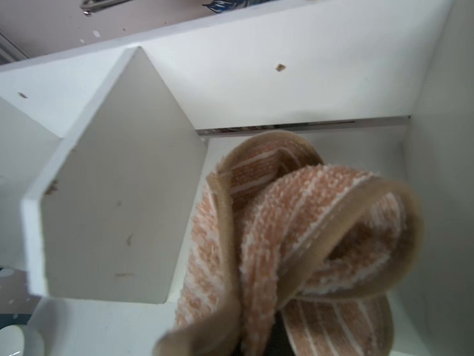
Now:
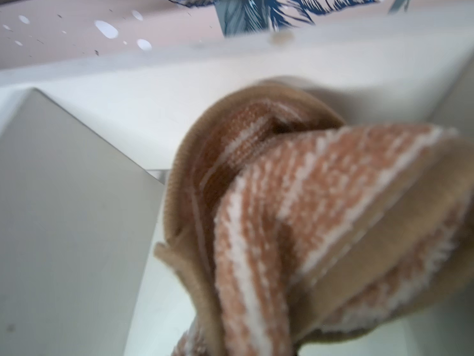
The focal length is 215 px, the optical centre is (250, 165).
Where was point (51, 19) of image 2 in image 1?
[116, 33]
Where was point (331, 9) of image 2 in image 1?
hidden
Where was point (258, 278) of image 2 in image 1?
moved
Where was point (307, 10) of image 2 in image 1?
hidden
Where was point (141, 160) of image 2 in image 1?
[198, 120]
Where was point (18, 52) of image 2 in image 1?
hidden
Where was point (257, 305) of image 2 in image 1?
moved
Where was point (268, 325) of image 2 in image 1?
moved
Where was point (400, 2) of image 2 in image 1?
hidden
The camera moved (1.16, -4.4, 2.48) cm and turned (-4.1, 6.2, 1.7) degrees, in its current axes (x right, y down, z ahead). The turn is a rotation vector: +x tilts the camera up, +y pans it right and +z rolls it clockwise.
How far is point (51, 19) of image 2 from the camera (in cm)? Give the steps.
Match in image 1: (116, 33)
Lens distortion: small, but non-square pixels can throw off triangulation
Depth: about 38.0 cm
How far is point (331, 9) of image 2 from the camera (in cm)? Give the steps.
Match in image 1: hidden, so can't triangulate
Depth: about 33.9 cm
